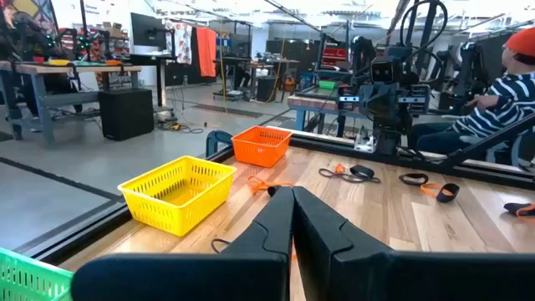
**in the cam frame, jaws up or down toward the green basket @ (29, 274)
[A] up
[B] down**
[B]

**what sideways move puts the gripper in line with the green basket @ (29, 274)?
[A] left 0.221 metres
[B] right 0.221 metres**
[A]

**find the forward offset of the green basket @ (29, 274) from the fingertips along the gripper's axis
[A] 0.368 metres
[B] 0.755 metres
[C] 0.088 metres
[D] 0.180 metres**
[C]

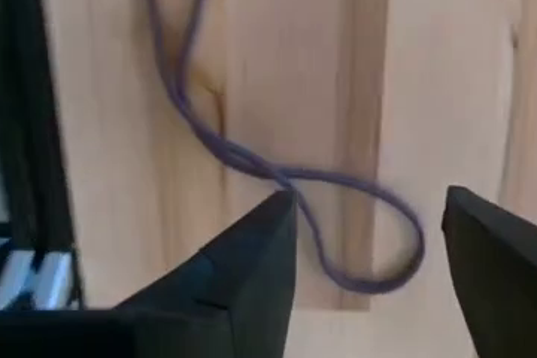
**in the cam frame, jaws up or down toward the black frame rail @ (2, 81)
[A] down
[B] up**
[B]

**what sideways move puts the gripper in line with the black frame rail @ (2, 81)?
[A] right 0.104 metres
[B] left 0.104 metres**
[B]

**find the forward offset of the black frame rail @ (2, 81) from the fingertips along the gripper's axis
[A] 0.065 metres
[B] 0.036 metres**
[B]

